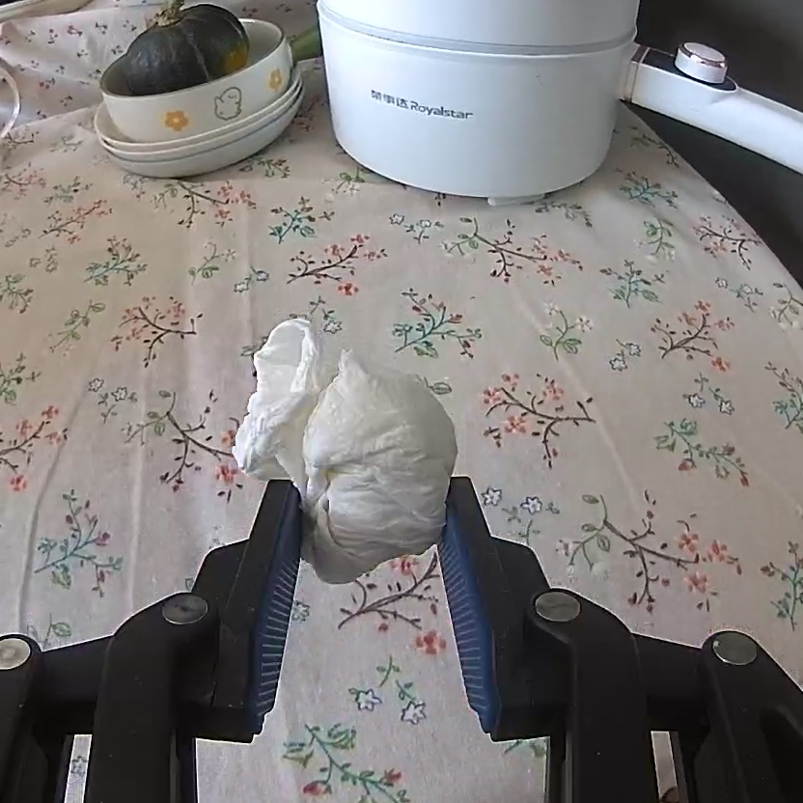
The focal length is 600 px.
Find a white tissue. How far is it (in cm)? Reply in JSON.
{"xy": [364, 443], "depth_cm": 10.3}
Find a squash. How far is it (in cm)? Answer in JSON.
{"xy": [186, 46], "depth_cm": 37.6}
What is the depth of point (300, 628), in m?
0.219
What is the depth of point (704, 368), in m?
0.293
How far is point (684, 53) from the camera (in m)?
0.307
